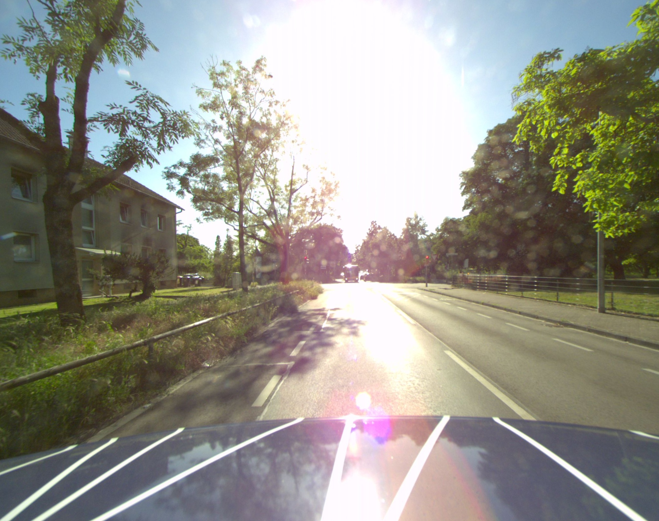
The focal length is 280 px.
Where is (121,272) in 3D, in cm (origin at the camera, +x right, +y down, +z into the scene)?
(-939, 56, 1371)

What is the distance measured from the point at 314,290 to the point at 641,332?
1562 cm

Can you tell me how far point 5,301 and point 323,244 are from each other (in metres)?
50.1

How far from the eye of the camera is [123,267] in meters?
13.6

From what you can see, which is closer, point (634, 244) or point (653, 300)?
point (653, 300)

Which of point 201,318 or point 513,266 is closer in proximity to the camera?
point 201,318

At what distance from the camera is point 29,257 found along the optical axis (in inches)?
567

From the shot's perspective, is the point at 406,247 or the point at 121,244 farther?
the point at 406,247

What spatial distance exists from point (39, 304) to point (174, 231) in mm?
12403

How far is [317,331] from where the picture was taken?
26.4ft

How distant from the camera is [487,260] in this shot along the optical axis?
21873 mm

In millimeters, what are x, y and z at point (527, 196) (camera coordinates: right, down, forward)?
(14384, -4606, 19615)

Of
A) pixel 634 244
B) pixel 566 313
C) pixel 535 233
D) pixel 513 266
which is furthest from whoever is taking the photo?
pixel 513 266

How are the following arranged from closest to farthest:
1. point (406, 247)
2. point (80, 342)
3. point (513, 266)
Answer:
point (80, 342) → point (513, 266) → point (406, 247)

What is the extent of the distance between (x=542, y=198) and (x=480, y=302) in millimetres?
10992

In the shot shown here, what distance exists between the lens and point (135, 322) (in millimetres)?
7082

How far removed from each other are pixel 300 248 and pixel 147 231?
34.7 metres

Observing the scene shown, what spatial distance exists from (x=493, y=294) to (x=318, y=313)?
1208 cm

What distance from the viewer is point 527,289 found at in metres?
16.6

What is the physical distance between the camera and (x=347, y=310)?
39.8 feet

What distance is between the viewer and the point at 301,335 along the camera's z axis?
7.62 meters

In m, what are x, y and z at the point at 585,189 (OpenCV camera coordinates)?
(7.32, -2.03, 7.61)

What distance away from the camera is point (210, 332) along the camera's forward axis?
20.9 feet
